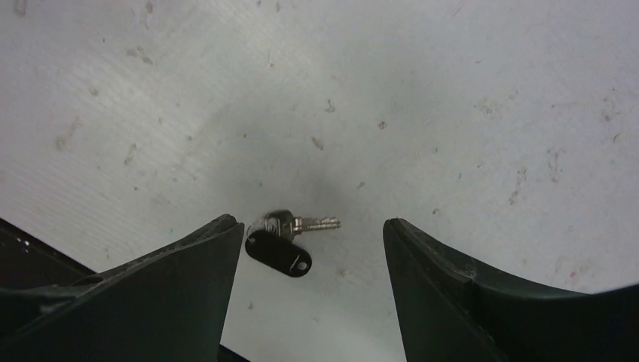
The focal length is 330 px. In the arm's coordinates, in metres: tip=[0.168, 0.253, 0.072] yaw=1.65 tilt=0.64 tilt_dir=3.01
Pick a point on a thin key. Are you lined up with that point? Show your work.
Thin key: pixel (287, 225)
Going straight down, the gripper lands at: (295, 182)
Error right in the image ~ -0.006 m
Error up in the image ~ -0.030 m
Image right, in the arm's axes = (cos(yaw), sin(yaw)) = (cos(1.65), sin(1.65)) = (-0.079, 0.997)
Image up, in the arm's axes = (-sin(yaw), cos(yaw)) = (-0.997, -0.079)
Move = error right * image right + error up * image up = -0.006 * (-0.079, 0.997) + (-0.030) * (-0.997, -0.079) = (0.030, -0.004) m
Goal = tip + move = (0.168, 0.253) + (0.030, -0.004) = (0.198, 0.249) m
Distance to move = sqrt(0.030**2 + (-0.004)**2) = 0.030 m
Lined up (within 0.02 m)? 0.030 >= 0.02, so no
